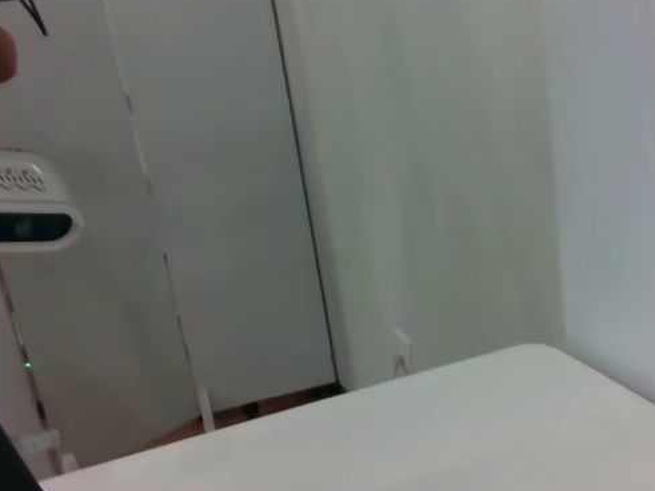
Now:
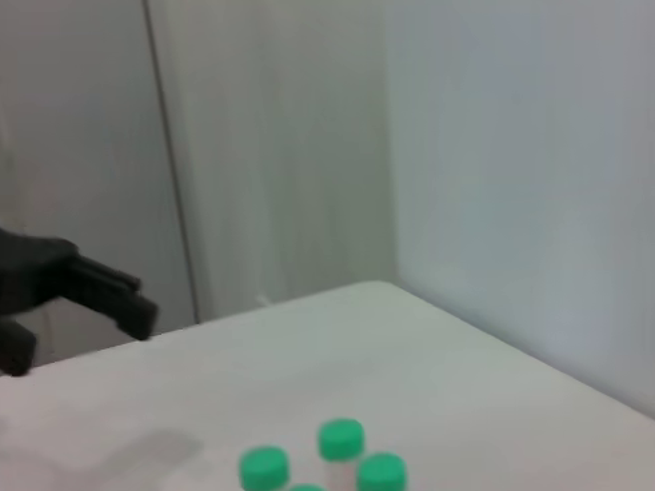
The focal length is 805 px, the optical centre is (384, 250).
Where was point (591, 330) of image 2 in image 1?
out of view
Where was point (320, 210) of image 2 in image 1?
[462, 243]
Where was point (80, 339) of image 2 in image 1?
[216, 365]
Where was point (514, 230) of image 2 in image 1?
out of view
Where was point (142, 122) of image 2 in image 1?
[275, 145]
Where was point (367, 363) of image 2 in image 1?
[538, 462]
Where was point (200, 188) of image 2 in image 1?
[333, 213]
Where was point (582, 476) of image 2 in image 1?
out of view
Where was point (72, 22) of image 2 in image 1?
[208, 47]
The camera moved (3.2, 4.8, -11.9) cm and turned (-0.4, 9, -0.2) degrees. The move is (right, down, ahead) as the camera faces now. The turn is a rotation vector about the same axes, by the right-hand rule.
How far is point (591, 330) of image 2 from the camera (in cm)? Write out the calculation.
Match in image 1: out of view, so can't triangulate
Depth by eye ≈ 65.6 cm
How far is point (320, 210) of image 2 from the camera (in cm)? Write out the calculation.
Match in image 1: (462, 243)
Lens distortion: small
Corrected for the turn = (462, 243) rotated by (0.4, -9, 0.2) degrees = (335, 237)
Disparity in y = 237 − 210 = 27 px
Pixels from centre = 237 − 250 = -13 px
Depth = (focal length × move down − pixels from centre × move ahead) ÷ disparity = (805 × 4.8 − (-13) × (-11.9)) ÷ 27 = (3864 − 154.7) ÷ 27 = 3709.3 ÷ 27 = 137.4 cm
